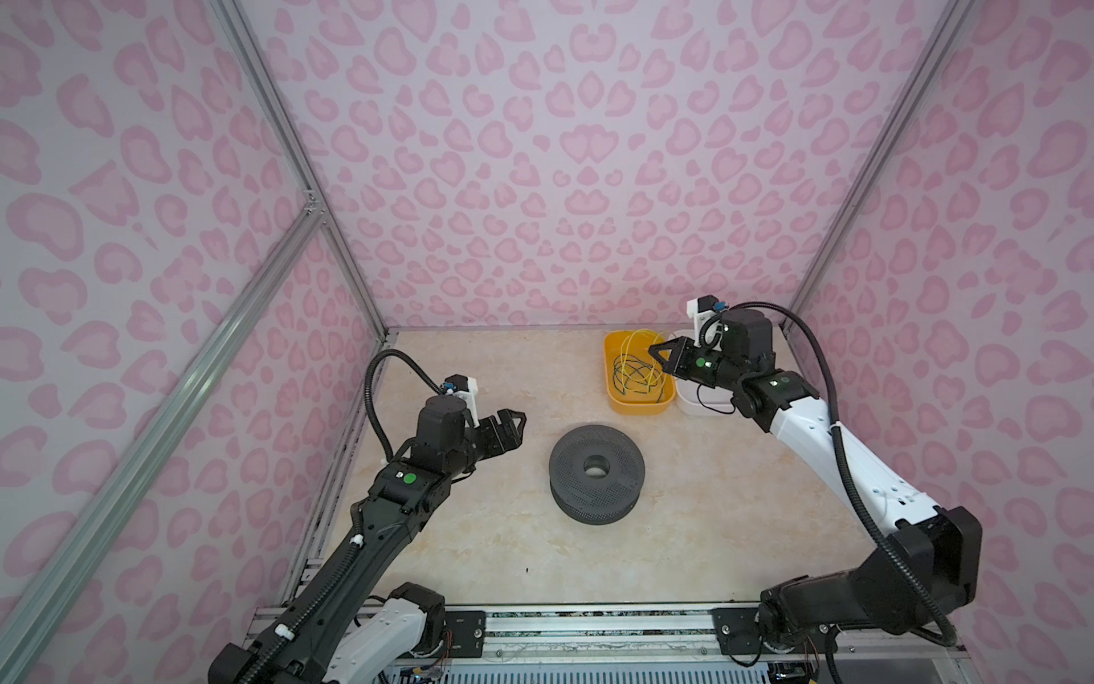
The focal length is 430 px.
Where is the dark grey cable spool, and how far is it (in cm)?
(605, 500), 83.7 cm
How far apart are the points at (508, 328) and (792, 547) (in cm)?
87.7
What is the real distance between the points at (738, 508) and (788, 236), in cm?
66.1
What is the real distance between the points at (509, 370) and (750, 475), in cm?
63.6
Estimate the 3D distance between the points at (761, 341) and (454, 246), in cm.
76.7
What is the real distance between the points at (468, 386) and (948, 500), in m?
0.88
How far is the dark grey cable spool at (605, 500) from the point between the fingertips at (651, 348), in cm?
31.1
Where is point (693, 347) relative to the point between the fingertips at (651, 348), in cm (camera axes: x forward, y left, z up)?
-9.1, -5.0, -0.2
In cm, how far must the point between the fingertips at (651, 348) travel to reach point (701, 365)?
13.1
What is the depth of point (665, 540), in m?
0.86
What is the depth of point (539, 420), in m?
1.03
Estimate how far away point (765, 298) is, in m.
1.21
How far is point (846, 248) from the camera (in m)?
1.02
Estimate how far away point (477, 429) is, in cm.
69.0
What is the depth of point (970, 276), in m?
0.72
